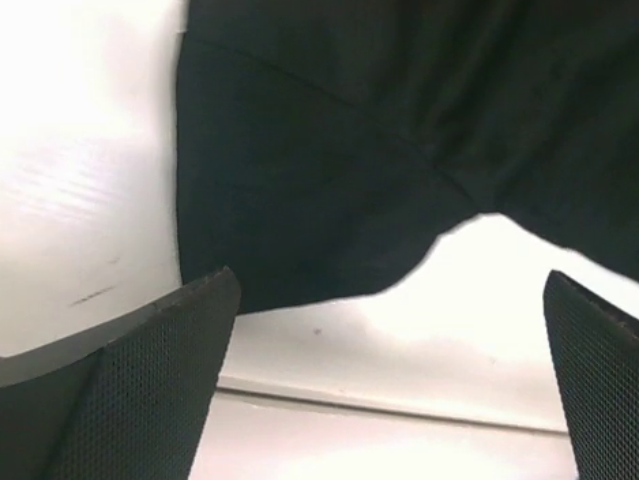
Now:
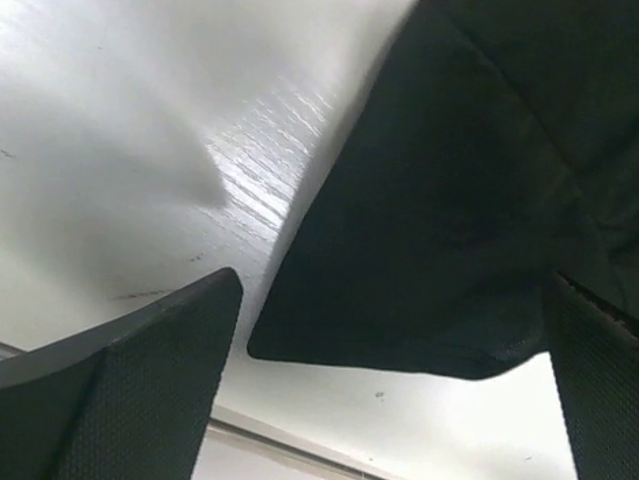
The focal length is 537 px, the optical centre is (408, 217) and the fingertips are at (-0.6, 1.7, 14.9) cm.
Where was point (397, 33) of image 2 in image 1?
[176, 62]
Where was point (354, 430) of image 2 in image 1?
[311, 366]
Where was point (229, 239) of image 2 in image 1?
[131, 238]
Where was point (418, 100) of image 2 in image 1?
[217, 101]
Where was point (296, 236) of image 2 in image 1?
[177, 222]
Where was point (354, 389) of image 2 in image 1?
[293, 331]
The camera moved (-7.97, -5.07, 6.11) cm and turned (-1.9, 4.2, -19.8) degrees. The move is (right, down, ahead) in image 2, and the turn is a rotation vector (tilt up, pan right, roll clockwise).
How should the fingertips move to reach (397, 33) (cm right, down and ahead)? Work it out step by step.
In image 1: (176, 62)
Lens distortion: small
With the camera's turn undone = (176, 62) rotated by (1.9, -4.2, 19.8) degrees = (199, -42)
Shift in x = 199 − 397 = -198 px
Pixels from centre = 199 − 408 = -209 px
Depth = (focal length × move right − pixels from centre × move ahead) / shift = (537 × (-7.97) − (-209) × 6.11) / (-198) = (-4279.89 − (-1276.99)) / (-198) = -3002.9 / (-198) = 15.2 cm
Right of the camera = (x − centre x) × depth / focal length = (397 − 408) × 15.2 / 537 = -0.3 cm
Down from the camera = (y − centre y) × depth / focal length = (33 − 217) × 15.2 / 537 = -5.2 cm
Offset = (right, down, depth) − fingertips = (-0.3, -5.2, 15.2) − (-0.6, 1.7, 14.9) = (0.3, -6.9, 0.3) cm
Between the fingers? no
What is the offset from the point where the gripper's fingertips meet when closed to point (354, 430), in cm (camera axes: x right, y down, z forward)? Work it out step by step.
In image 1: (311, 366)
Lens distortion: small
With the camera's turn undone = (311, 366) rotated by (1.9, -4.2, 19.8) degrees = (229, 301)
Shift in y = 301 − 430 = -129 px
Pixels from centre = 301 − 217 = 84 px
Depth = (focal length × move down − pixels from centre × move ahead) / shift = (537 × (-5.07) − 84 × 6.11) / (-129) = (-2722.59 − 513.24) / (-129) = -3235.83 / (-129) = 25.1 cm
Right of the camera = (x − centre x) × depth / focal length = (354 − 408) × 25.1 / 537 = -2.5 cm
Down from the camera = (y − centre y) × depth / focal length = (430 − 217) × 25.1 / 537 = 10.0 cm
Offset = (right, down, depth) − fingertips = (-2.5, 10.0, 25.1) − (-0.6, 1.7, 14.9) = (-1.9, 8.3, 10.2) cm
Between the fingers? no
